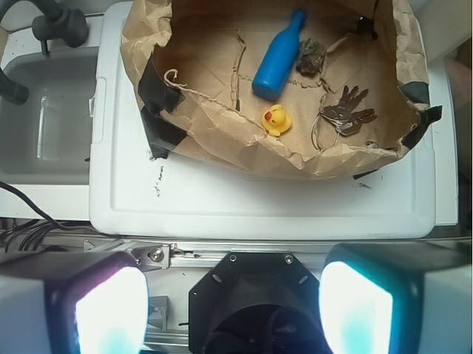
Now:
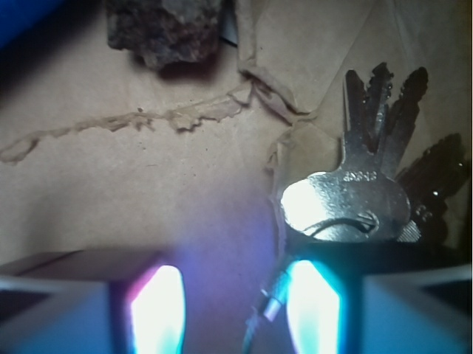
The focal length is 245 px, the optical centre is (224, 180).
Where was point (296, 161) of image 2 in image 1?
[327, 101]
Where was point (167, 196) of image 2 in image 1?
[295, 100]
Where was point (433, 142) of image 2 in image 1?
[365, 108]
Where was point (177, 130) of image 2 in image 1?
[302, 87]
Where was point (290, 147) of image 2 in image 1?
[326, 98]
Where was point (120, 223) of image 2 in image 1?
[283, 102]
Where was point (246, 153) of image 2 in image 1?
[316, 96]
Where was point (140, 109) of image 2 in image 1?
[295, 80]
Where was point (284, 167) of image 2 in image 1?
[324, 102]
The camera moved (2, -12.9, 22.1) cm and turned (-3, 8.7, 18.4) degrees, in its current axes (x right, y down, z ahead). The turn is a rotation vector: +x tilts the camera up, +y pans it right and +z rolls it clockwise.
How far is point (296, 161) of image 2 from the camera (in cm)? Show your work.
Match in image 1: (327, 101)
Lens distortion: small
With the camera's turn undone = (327, 101) rotated by (3, -8.7, -18.4) degrees = (257, 68)
Disparity in y = 68 - 161 = -93 px
Pixels from centre = 68 - 180 = -112 px
Depth = (focal length · move down - pixels from centre · move ahead) / disparity = (245 · (-12.9) - (-112) · 22.1) / (-93) = (-3160.5 - (-2475.2)) / (-93) = -685.3 / (-93) = 7.4 cm
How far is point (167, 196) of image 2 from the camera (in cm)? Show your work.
Match in image 1: (295, 100)
Lens distortion: small
With the camera's turn undone = (295, 100) rotated by (3, -8.7, -18.4) degrees = (227, 75)
Disparity in y = 75 - 196 = -121 px
Pixels from centre = 75 - 180 = -105 px
Depth = (focal length · move down - pixels from centre · move ahead) / disparity = (245 · (-12.9) - (-105) · 22.1) / (-121) = (-3160.5 - (-2320.5)) / (-121) = -840 / (-121) = 6.9 cm
